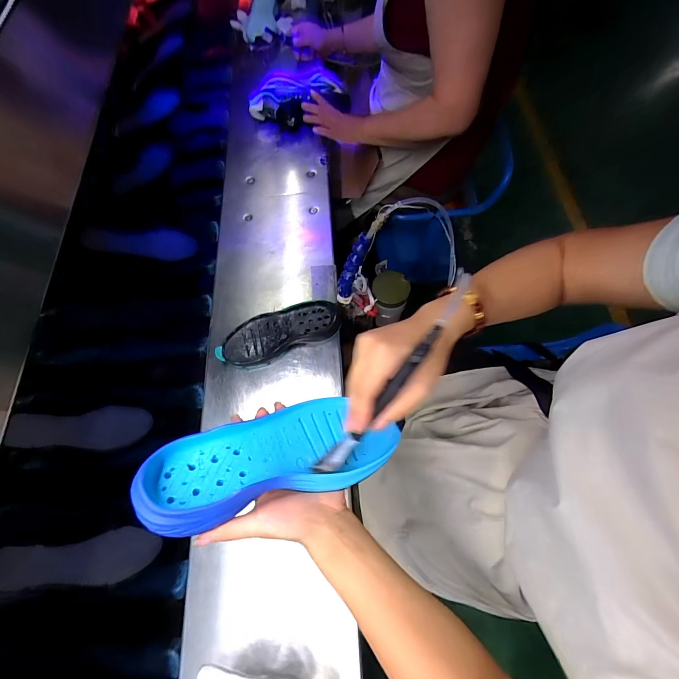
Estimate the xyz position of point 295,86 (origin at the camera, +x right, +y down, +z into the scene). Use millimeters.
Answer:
(-105, -603, 795)

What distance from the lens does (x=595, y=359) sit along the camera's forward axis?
0.787 ft

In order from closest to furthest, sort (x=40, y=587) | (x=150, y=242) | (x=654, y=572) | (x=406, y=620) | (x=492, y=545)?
(x=654, y=572), (x=406, y=620), (x=492, y=545), (x=40, y=587), (x=150, y=242)

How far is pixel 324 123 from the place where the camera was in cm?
78.0

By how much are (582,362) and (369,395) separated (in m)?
0.163

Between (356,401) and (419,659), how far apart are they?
0.197m

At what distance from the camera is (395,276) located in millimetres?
664

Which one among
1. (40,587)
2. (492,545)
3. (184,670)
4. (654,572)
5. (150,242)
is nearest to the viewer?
(654,572)

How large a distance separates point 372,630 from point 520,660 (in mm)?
257

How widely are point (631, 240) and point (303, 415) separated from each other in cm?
34.3

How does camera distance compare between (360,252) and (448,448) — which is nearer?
(448,448)

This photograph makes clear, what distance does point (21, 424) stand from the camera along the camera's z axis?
52.0 cm

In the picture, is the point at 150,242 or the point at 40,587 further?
the point at 150,242

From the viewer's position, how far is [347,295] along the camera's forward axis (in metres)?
0.591

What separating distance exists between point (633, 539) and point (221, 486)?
27.8 cm

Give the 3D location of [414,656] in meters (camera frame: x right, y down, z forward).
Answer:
(0.057, 0.240, 0.252)

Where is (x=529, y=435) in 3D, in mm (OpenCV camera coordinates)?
(208, 105, 366)

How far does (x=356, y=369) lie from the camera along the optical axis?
27.9cm

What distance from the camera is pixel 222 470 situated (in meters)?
0.295

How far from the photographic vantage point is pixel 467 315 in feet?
0.975

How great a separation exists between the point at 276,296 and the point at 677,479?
0.564 meters

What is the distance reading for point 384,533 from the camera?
0.503 metres

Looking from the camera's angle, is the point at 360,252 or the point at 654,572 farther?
the point at 360,252
